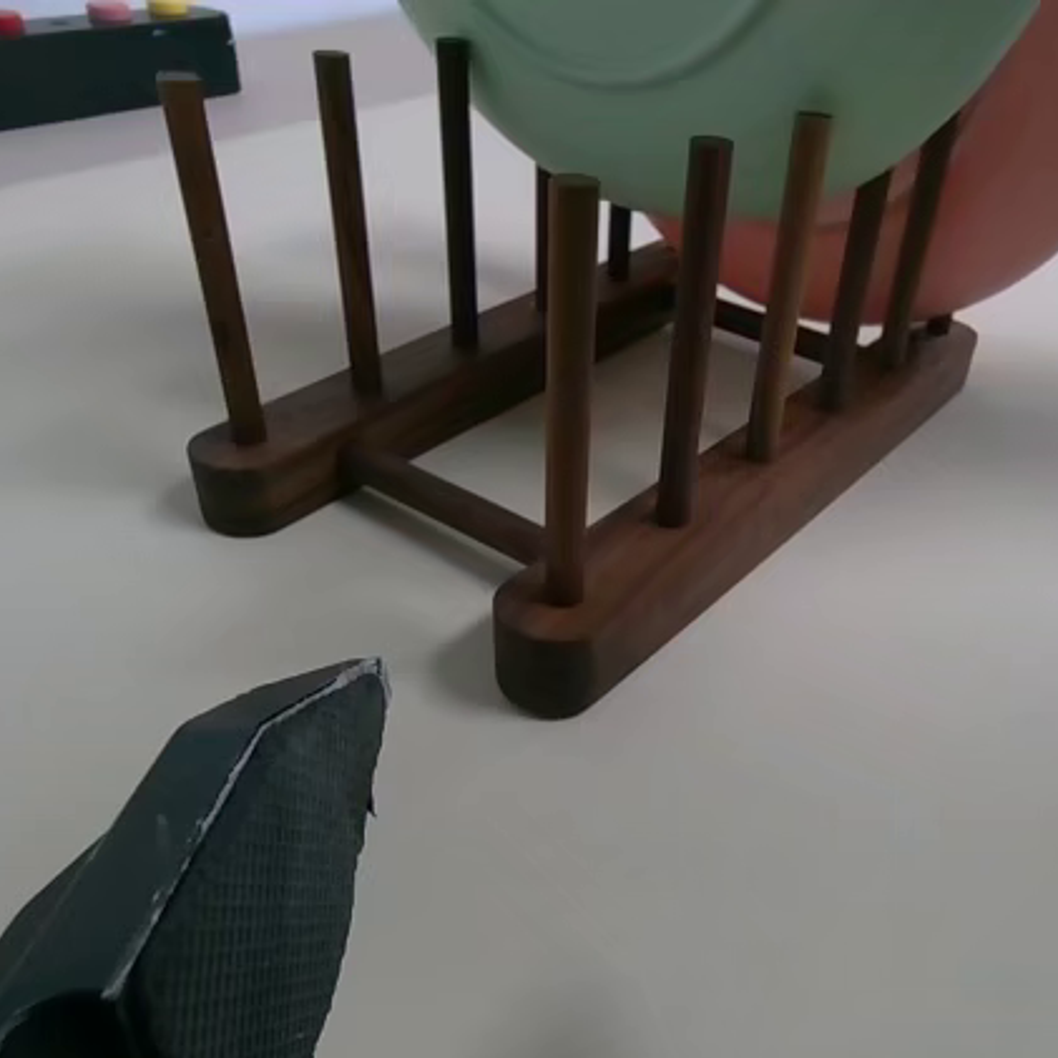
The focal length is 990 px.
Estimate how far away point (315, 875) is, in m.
0.08
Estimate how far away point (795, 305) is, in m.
0.20
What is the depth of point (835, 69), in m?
0.18
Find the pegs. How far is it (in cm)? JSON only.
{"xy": [702, 327], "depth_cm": 17.4}
